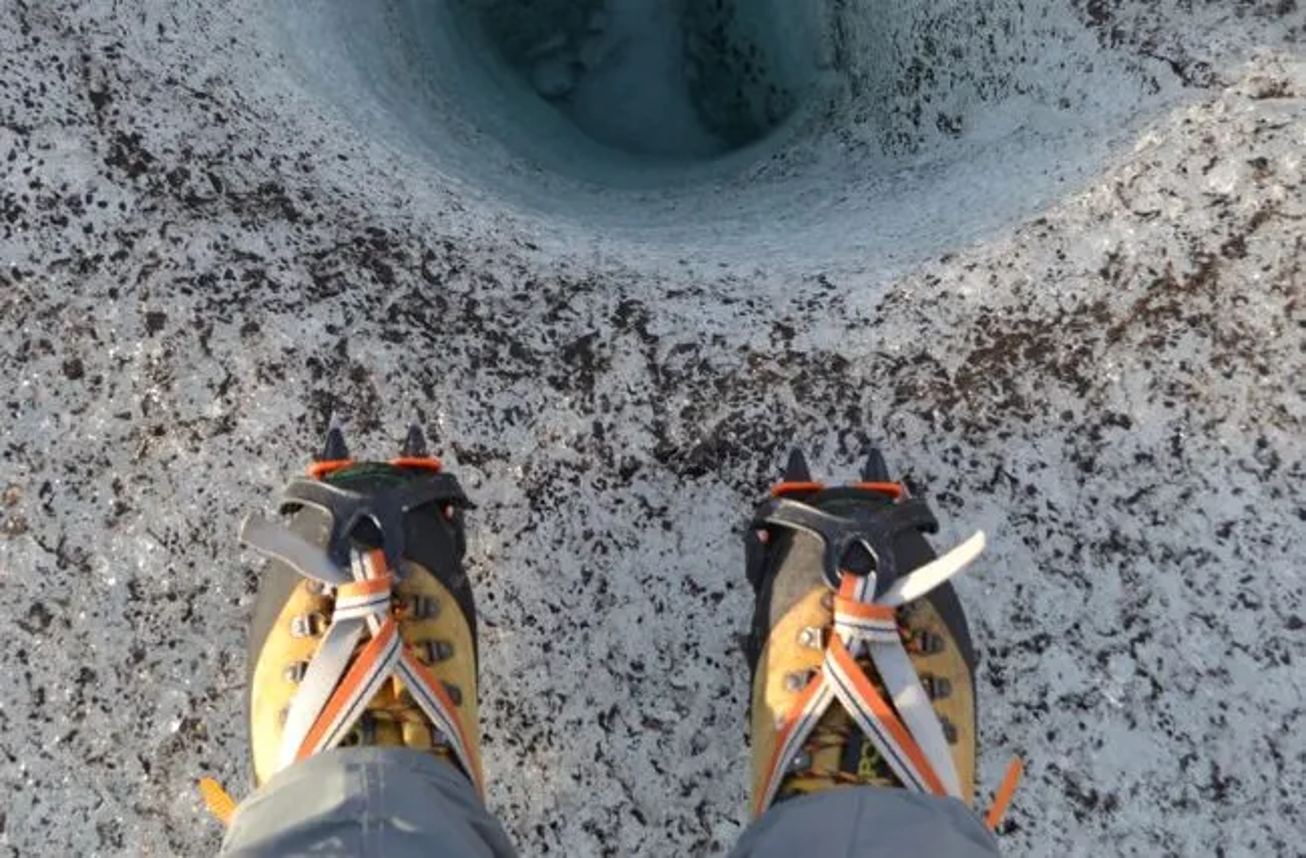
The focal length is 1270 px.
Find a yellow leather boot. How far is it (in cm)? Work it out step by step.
Location: (362, 615)
Edges: (354, 744), (414, 426)
Apparent size = √((414 − 354)² + (744 − 426)²) = 324 px
Real size ≈ 16.4 cm
Depth = focal length × real size ÷ apparent size = 1270 × 16.4 ÷ 324 = 64.3 cm
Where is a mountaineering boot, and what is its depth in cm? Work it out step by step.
Location: (858, 644)
Edges: (794, 451), (883, 784)
Apparent size = √((883 − 794)² + (784 − 451)²) = 345 px
Real size ≈ 17.6 cm
Depth = focal length × real size ÷ apparent size = 1270 × 17.6 ÷ 345 = 64.8 cm
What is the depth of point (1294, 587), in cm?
69.0
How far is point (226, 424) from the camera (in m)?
0.716
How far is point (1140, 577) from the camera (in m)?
0.698
